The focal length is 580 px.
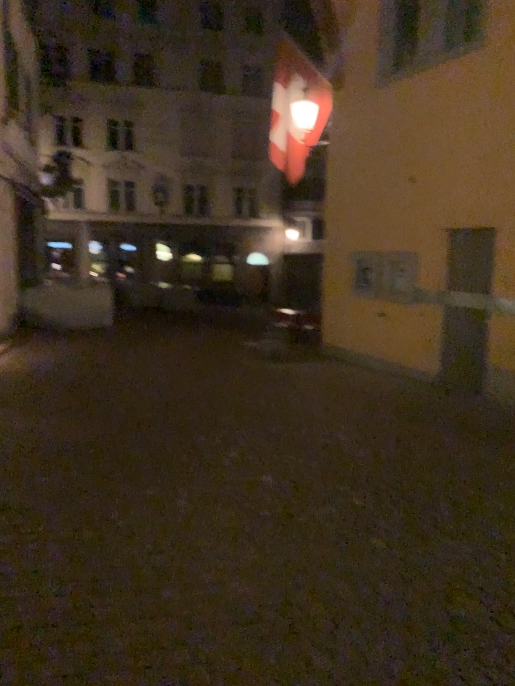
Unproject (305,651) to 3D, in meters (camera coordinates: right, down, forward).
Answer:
(0.20, 1.30, 2.38)

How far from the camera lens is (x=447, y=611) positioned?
267cm

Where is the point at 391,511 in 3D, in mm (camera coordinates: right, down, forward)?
(879, 1148, 3752)

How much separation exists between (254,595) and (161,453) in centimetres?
214

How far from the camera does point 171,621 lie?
2.55 meters

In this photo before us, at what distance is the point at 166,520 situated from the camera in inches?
139

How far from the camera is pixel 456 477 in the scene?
4441 millimetres

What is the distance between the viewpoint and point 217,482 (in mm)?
4145

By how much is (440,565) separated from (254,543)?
1008mm

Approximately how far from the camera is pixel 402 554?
3191 mm

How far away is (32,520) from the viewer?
136 inches

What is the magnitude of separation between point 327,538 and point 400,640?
0.92 metres

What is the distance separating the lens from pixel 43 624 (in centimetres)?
250

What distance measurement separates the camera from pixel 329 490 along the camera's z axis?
13.3ft

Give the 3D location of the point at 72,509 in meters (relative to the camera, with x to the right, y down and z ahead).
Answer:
(-1.16, 1.09, 3.63)
